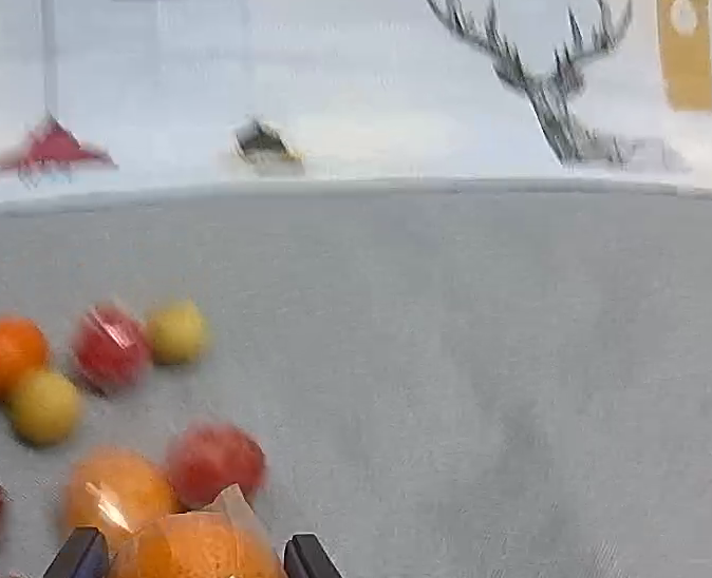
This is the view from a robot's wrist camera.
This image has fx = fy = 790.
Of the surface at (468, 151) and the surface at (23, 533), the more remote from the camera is the surface at (468, 151).
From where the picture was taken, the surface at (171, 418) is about 0.283 meters away.
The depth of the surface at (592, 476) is 0.274 meters.
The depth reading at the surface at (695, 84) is 0.640 meters.
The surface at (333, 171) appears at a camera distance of 0.479 meters.
